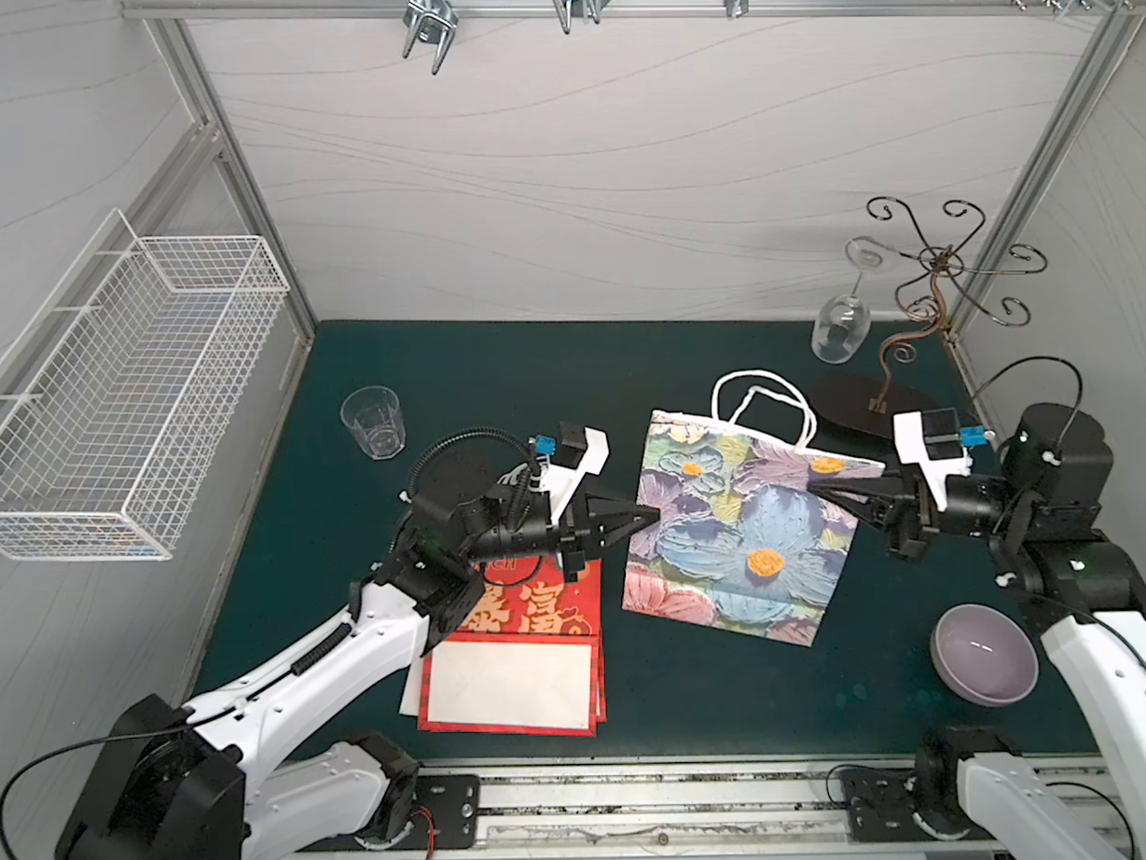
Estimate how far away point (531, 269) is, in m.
1.181
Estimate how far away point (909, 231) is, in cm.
90.9
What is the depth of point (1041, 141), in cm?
99.5
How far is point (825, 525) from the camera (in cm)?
65.1
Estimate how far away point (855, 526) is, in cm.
64.5
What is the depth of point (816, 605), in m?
0.706
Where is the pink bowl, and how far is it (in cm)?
(980, 654), 84.6 cm
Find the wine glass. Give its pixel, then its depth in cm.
(840, 325), 94.8 cm
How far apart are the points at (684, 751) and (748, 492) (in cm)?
35.8
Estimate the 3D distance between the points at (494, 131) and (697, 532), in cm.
65.6
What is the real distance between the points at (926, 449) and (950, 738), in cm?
34.7
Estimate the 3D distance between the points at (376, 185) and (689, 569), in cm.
73.9
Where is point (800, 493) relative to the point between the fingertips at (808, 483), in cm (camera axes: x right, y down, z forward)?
-0.3, 1.2, 1.7
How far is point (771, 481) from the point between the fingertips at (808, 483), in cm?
3.4
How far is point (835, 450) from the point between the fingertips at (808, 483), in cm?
4.9
